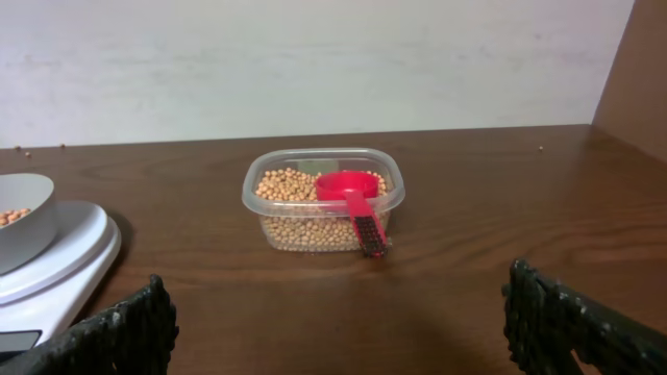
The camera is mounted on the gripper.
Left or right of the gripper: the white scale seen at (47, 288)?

left

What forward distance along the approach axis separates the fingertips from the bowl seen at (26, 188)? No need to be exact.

roughly 230 mm

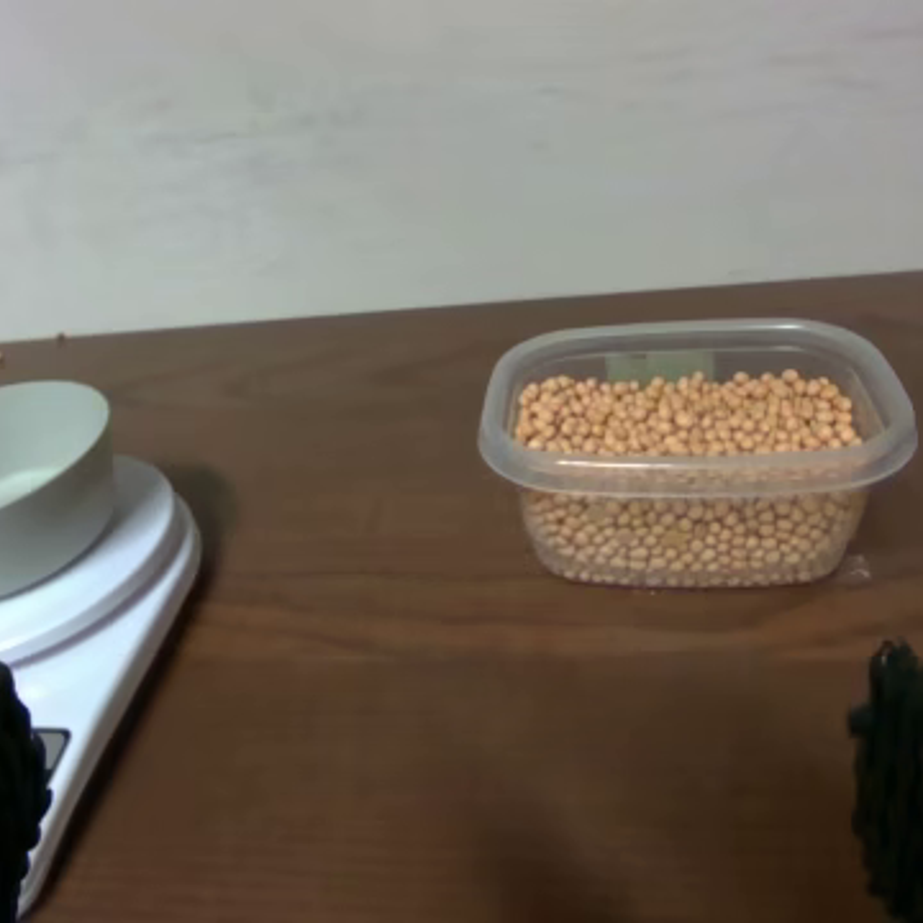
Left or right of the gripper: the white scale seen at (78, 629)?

left

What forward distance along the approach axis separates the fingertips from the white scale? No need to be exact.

roughly 193 mm

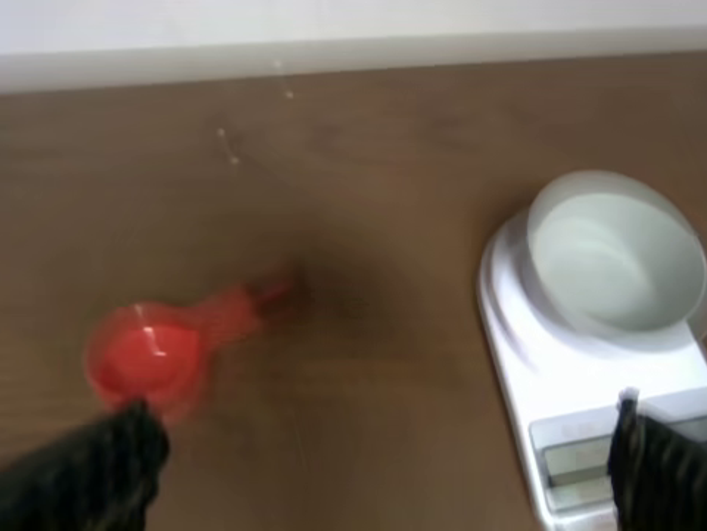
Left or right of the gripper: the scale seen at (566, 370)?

right

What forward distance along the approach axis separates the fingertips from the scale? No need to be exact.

roughly 181 mm

